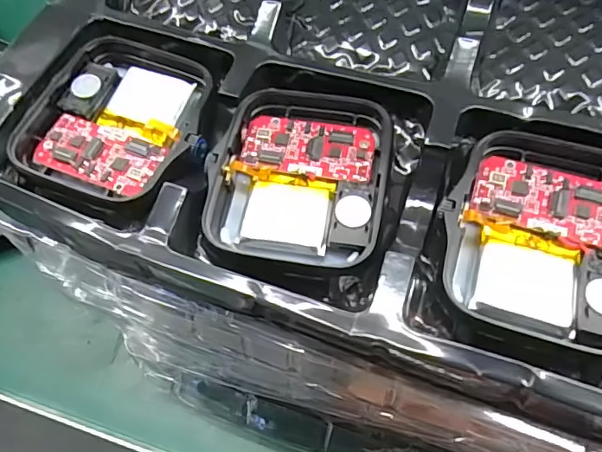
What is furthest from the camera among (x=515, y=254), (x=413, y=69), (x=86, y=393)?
(x=86, y=393)

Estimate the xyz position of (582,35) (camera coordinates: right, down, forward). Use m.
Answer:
(0.069, -0.047, 0.120)

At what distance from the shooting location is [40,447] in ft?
2.676

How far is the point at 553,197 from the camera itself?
0.100 metres

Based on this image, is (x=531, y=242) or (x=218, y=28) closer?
(x=531, y=242)

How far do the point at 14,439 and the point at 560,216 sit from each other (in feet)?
3.125

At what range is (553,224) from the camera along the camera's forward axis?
98 millimetres

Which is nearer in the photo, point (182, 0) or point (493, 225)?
point (493, 225)

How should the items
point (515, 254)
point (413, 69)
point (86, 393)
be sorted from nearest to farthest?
point (515, 254)
point (413, 69)
point (86, 393)

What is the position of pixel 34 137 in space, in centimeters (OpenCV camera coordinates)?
(-6.3, -2.1, 11.7)

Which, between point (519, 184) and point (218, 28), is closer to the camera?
point (519, 184)

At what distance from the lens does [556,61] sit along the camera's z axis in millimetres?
118

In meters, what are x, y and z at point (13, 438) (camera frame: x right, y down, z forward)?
(-0.471, 0.348, 0.813)

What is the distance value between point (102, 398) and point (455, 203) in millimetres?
185

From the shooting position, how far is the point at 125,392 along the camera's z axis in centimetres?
21.5

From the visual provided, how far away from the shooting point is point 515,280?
9.5 cm

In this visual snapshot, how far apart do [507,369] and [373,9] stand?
0.098m

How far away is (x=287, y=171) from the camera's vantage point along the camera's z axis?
4.35 inches

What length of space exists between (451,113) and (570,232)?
35 millimetres

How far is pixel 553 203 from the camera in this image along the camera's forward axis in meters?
0.100

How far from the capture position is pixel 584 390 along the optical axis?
80 millimetres

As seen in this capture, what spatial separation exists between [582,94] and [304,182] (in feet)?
0.224

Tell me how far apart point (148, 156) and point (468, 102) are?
74mm
